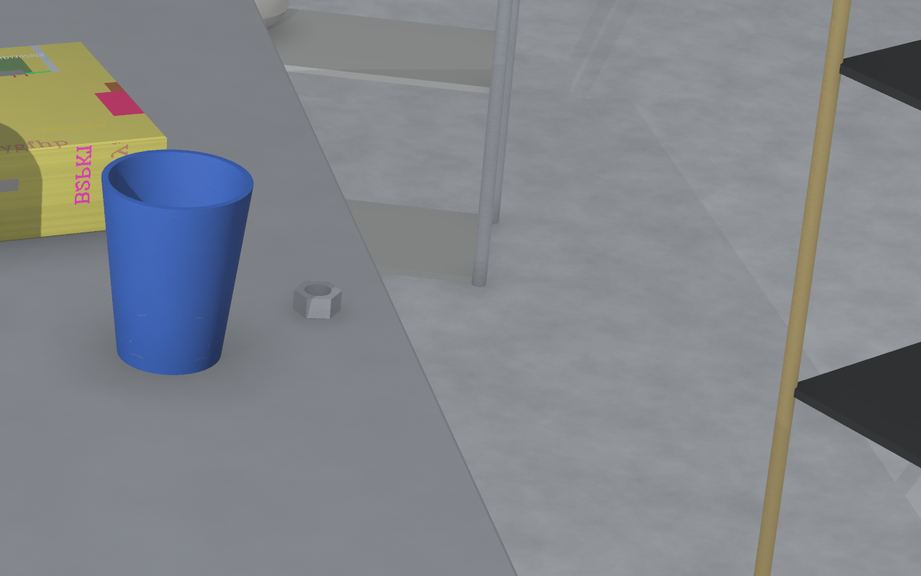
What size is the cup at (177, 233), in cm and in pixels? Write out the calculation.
Actual size: about 10.0 cm
Endpoints: (177, 150), (177, 374)
Size in the image = 374 - 150 = 224 px
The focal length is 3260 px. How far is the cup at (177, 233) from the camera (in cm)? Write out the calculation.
Distance from the camera = focal length * actual size / size in the image = 3260 * 10.0 / 224 = 145.5 cm
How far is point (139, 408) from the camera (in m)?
1.404
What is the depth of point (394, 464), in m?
1.377
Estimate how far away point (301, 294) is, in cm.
149.7
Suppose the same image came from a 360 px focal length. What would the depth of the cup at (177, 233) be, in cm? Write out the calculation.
Distance from the camera = focal length * actual size / size in the image = 360 * 10.0 / 224 = 16.1 cm
